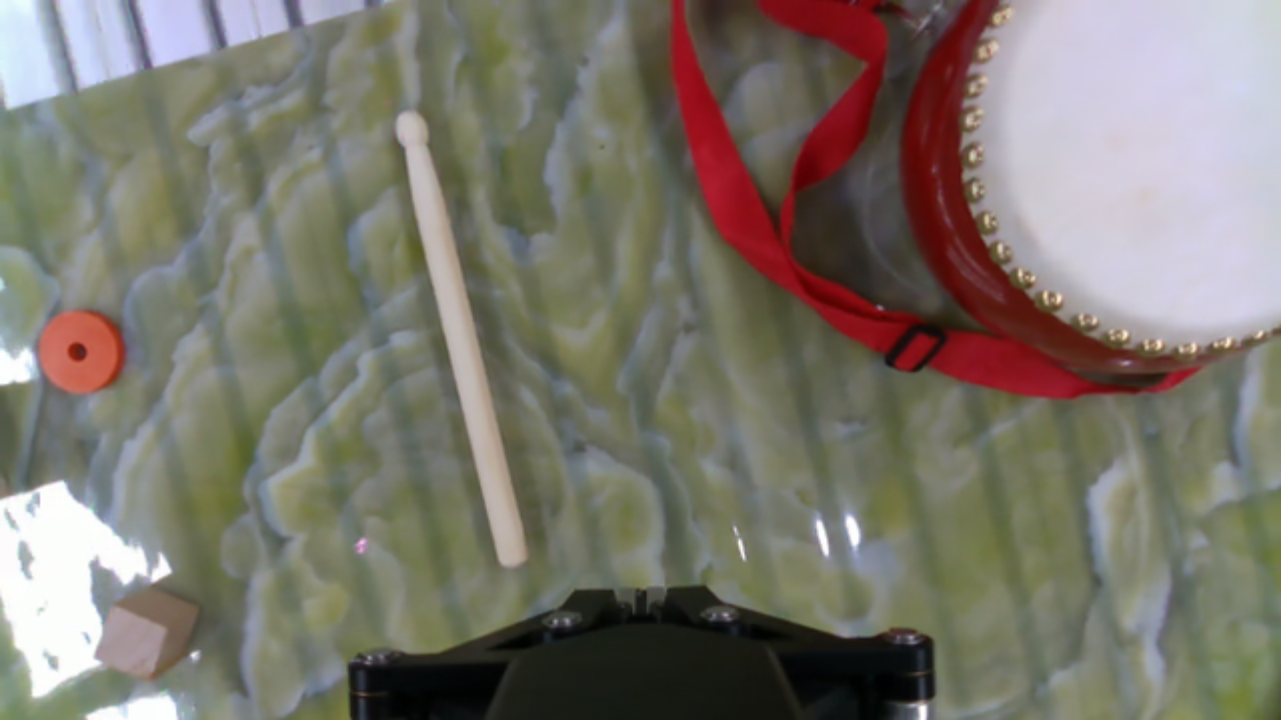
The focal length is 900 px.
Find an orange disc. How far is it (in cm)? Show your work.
Pixel: (83, 343)
Endpoints: (39, 352), (125, 352)
Size in the image = 125 − 39 = 86 px
Physical size ≈ 4.4 cm
Depth = focal length × physical size / size in the image = 900 × 4.4 / 86 = 46.0 cm
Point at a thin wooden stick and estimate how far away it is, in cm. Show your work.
Pixel: (411, 127)
Endpoints: (407, 112), (515, 565)
Size in the image = √((515 − 407)² + (565 − 112)²) = 466 px
Physical size ≈ 23.0 cm
Depth = focal length × physical size / size in the image = 900 × 23.0 / 466 = 44.4 cm
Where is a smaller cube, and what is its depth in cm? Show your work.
Pixel: (149, 627)
Endpoints: (109, 617), (187, 647)
Size in the image = √((187 − 109)² + (647 − 617)²) = 84 px
Physical size ≈ 4.1 cm
Depth = focal length × physical size / size in the image = 900 × 4.1 / 84 = 43.9 cm
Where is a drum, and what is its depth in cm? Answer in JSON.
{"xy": [1091, 161], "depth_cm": 32.9}
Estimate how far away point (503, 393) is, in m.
0.459
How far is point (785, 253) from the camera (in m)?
0.424
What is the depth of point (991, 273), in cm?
35.9
